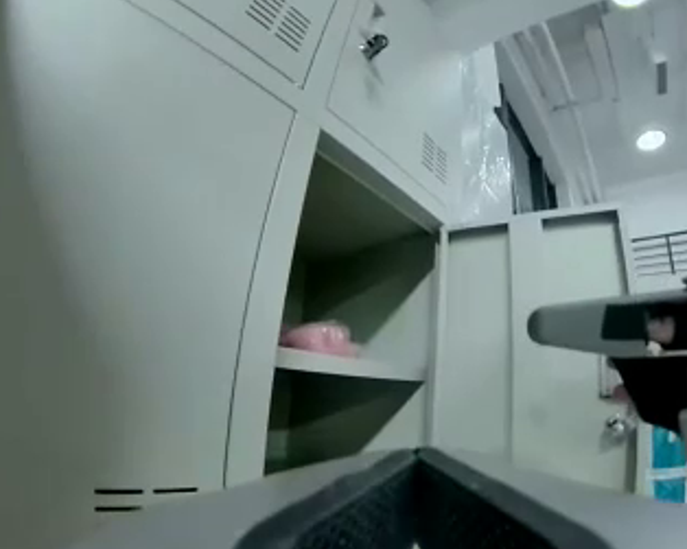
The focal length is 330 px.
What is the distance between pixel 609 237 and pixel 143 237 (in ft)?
1.560

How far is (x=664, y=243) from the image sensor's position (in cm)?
381.9

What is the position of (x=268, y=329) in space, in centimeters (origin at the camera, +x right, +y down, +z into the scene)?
(-5.8, 4.2, 25.4)

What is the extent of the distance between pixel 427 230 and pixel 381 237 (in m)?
0.095

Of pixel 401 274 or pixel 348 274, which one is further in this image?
pixel 348 274

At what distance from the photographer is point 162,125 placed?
21.8 cm

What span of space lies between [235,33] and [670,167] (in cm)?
682.3

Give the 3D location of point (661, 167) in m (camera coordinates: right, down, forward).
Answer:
(5.339, -1.973, 3.910)

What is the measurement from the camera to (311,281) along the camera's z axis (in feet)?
2.503

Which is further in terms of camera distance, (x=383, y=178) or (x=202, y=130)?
(x=383, y=178)

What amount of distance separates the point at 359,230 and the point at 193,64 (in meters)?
0.357

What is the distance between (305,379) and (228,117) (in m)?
0.549

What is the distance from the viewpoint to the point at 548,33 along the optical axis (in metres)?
2.767

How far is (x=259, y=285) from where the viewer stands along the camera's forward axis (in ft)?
0.837

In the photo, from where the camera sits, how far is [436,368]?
41.8 cm

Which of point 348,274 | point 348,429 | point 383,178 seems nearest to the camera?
point 383,178

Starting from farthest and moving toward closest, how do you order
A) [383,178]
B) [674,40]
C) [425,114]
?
[674,40]
[425,114]
[383,178]

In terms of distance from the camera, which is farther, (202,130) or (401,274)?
(401,274)

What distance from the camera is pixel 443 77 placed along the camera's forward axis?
552 mm

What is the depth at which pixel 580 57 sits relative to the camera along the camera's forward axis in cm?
308.8

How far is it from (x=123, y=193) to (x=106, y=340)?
0.293ft

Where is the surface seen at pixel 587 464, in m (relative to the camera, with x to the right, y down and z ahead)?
(0.263, 0.216, 0.269)

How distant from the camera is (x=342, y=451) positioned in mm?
551
